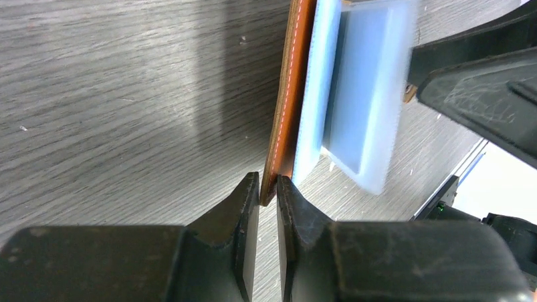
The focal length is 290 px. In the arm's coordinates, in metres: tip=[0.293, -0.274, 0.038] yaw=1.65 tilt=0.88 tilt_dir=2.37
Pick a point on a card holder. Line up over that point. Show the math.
Card holder: at (349, 39)
Where the gripper would land: (238, 164)
Error right in the image ≈ 0.037 m
Error up in the image ≈ 0.068 m
Image right, in the arm's axes = (cos(yaw), sin(yaw)) = (cos(1.65), sin(1.65)) = (-0.079, 0.997)
Image up, in the arm's axes = (-sin(yaw), cos(yaw)) = (-0.997, -0.079)
Move = error right × image right + error up × image up = 0.037 × (-0.079, 0.997) + 0.068 × (-0.997, -0.079) = (-0.071, 0.032) m
Goal = tip + move = (0.293, -0.274) + (-0.071, 0.032) = (0.222, -0.242) m
Distance to move = √((-0.071)² + 0.032²) = 0.078 m
Already lined up (within 0.02 m)? 0.078 ≥ 0.02, so no
